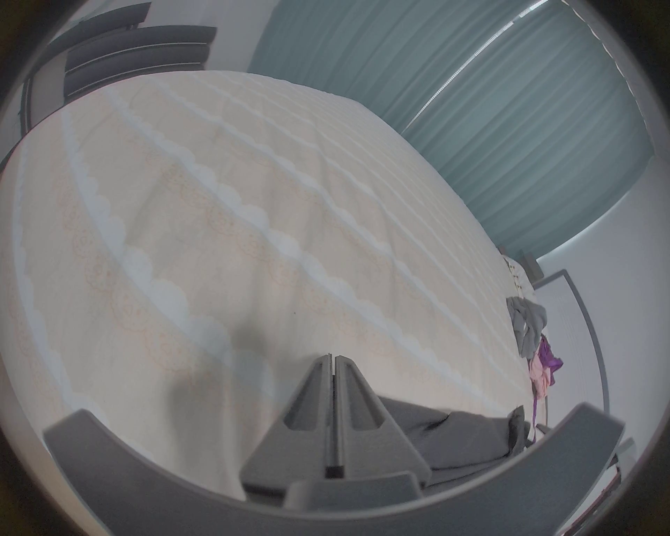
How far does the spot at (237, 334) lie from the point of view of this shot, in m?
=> Roughly 0.085 metres.
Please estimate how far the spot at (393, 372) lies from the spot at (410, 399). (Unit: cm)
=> I'd say 3.1 centimetres.
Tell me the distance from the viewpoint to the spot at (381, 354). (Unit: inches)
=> Estimated at 5.0 inches.
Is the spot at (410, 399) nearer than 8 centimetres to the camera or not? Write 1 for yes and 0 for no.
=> 0
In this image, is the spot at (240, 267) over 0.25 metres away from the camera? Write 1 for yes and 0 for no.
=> 0
